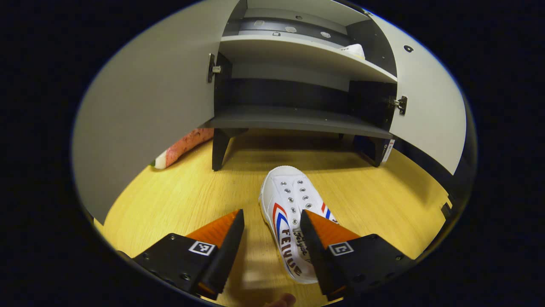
<question>How far does the wooden floor @ [179, 200] lie from the point of view of this shot? Use cm. No need to be exact. Don't use digits.</question>
<answer>eighteen centimetres</answer>
<question>Looking at this photo, is the spot at pixel [302, 78] farther from the camera than the white shoe @ [289, 212]? Answer yes or no.</question>
<answer>yes</answer>
<question>The shoe cabinet @ [298, 119] or the spot at pixel [198, 65]: which one is farther away from the camera?</question>
<answer>the shoe cabinet @ [298, 119]</answer>
<question>What's the distance to the spot at pixel [384, 157] from the camera position? Use cm. No need to be exact. Don't use digits.</question>
<answer>thirty-four centimetres</answer>
<question>Could you figure out which of the spot at pixel [312, 117] and the spot at pixel [260, 256] is farther away?</question>
<answer>the spot at pixel [312, 117]</answer>
